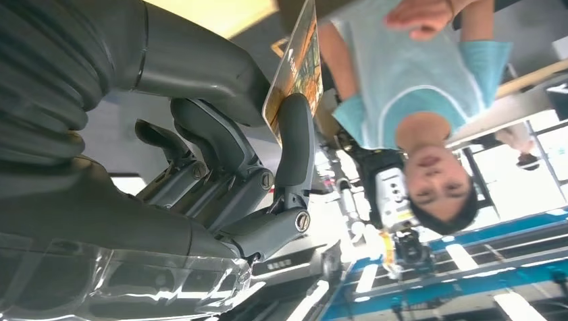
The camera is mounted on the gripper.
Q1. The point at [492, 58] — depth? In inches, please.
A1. approximately 28.0 in

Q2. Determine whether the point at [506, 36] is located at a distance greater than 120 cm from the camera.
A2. yes

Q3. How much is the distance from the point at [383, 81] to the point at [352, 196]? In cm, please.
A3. approximately 129.1 cm

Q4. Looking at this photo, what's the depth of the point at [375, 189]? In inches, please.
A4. approximately 75.7 in

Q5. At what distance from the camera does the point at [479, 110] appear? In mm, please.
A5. approximately 741 mm

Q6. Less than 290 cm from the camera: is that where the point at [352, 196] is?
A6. yes

